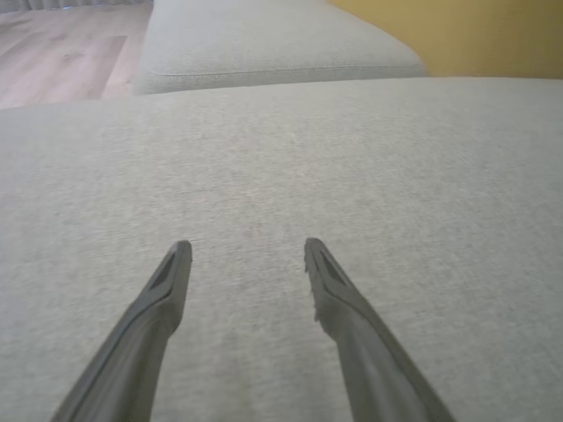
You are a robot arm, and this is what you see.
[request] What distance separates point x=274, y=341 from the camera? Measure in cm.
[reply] It's about 11.4 centimetres away.
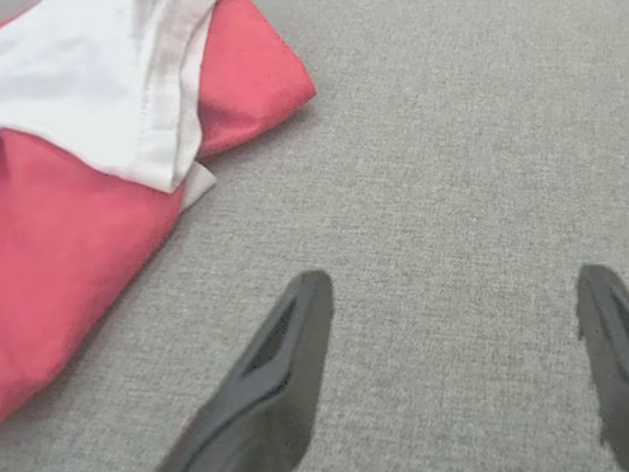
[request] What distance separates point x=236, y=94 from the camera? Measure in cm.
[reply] It's about 25.2 centimetres away.
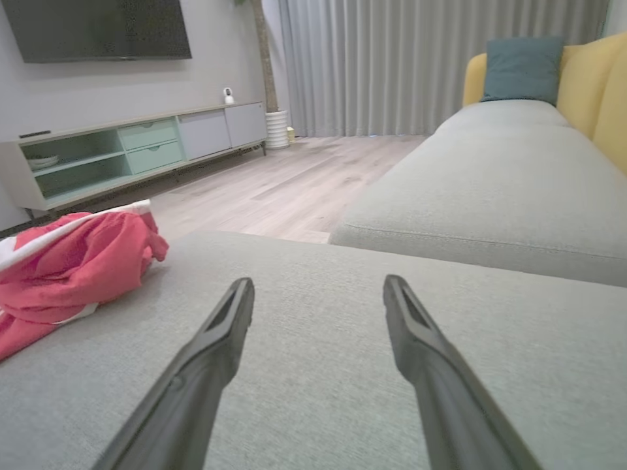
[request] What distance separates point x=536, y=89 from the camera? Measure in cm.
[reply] It's about 212.0 centimetres away.
